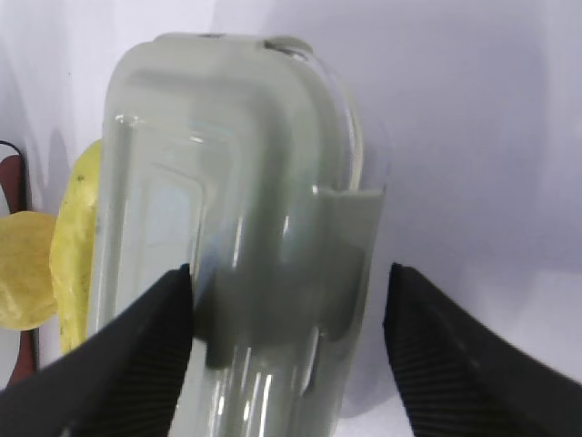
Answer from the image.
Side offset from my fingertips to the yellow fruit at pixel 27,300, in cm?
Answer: left 15.5 cm
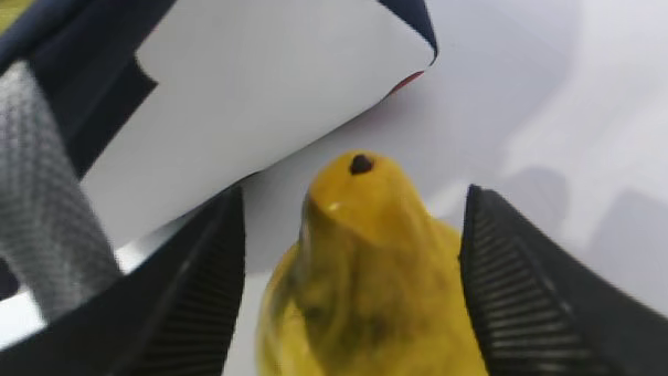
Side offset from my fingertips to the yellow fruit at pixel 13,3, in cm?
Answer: left 14.2 cm
